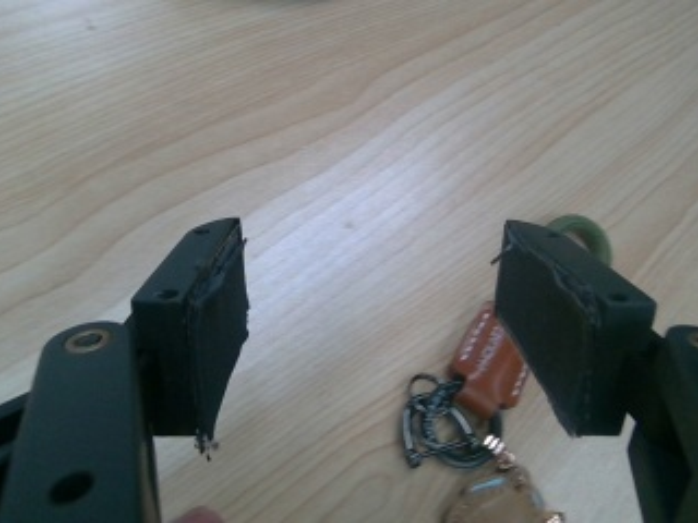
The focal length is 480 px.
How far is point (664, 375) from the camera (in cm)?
7.0
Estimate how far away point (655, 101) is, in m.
0.258
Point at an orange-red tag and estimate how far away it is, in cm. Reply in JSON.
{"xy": [487, 365], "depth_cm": 16.5}
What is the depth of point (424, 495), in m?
0.153
